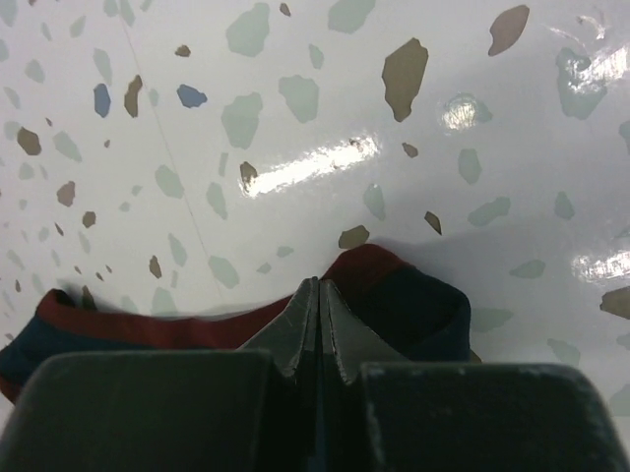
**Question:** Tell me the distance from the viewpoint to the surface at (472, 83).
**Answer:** 4.7 in

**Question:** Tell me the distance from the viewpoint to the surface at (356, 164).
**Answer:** 5.6 in

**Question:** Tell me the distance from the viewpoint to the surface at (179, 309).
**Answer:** 8.1 in

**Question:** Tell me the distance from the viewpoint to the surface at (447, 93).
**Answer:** 4.9 in

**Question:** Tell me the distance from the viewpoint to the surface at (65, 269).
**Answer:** 9.5 in

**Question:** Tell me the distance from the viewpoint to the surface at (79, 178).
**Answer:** 8.3 in

